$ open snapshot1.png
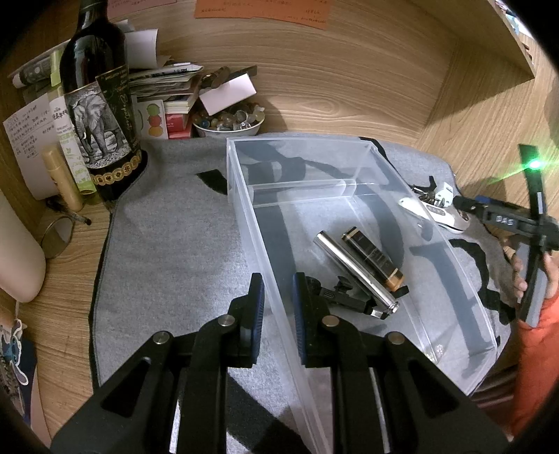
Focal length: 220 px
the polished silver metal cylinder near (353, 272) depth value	180 millimeters
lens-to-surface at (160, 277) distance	163 millimeters
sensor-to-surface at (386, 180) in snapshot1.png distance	204 millimeters
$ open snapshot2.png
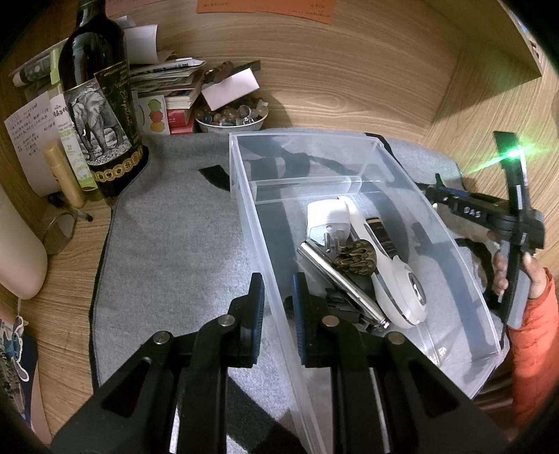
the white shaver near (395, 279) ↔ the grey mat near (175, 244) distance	192 millimeters
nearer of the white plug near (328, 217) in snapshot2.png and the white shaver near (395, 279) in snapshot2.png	The white shaver
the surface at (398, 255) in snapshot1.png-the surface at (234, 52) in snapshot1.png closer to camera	The surface at (398, 255) in snapshot1.png
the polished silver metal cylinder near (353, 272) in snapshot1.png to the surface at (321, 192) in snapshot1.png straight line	111 millimeters
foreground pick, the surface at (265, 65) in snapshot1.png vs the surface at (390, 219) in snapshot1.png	The surface at (390, 219) in snapshot1.png
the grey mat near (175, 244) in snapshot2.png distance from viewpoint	181 millimeters
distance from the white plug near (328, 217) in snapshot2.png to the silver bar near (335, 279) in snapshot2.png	53 millimeters
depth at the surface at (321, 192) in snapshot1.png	253 millimeters
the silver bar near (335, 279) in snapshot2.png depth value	164 millimeters
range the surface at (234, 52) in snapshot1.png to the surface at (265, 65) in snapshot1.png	55 millimeters
